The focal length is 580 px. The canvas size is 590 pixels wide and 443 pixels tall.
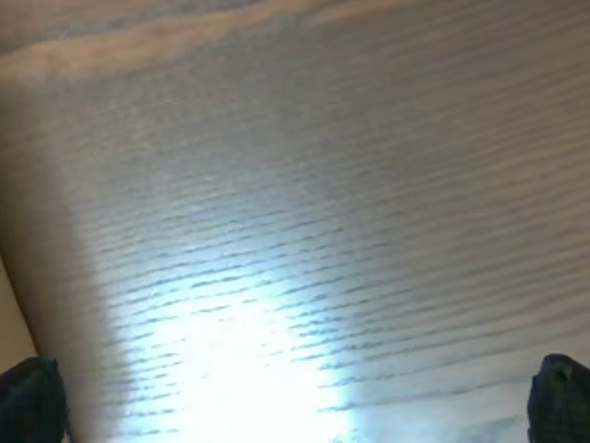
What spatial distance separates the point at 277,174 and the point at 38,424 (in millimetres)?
160

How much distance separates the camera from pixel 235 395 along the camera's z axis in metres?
0.261

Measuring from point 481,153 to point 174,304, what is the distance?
0.142 meters

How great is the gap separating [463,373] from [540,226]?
71 mm

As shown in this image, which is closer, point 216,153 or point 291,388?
point 216,153

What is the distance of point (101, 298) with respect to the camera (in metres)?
0.254

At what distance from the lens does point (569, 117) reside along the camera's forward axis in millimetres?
223

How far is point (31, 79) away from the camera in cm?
23.2

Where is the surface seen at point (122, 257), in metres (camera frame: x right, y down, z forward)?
(-0.073, 0.015, 0.248)

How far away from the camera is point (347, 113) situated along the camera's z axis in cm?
22.8

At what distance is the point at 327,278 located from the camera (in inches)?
9.65

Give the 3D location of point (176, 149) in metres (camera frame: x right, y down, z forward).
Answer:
(-0.048, -0.029, 0.235)

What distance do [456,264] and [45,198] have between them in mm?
173

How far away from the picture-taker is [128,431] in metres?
0.269

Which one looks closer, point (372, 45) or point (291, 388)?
point (372, 45)

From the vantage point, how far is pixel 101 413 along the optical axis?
26.8 cm

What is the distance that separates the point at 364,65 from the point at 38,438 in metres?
0.176

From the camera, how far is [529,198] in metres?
0.232

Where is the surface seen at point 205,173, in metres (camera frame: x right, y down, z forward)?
(-0.037, -0.020, 0.237)

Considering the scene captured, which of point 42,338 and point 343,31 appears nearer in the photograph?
point 343,31

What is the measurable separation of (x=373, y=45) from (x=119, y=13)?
3.95 inches
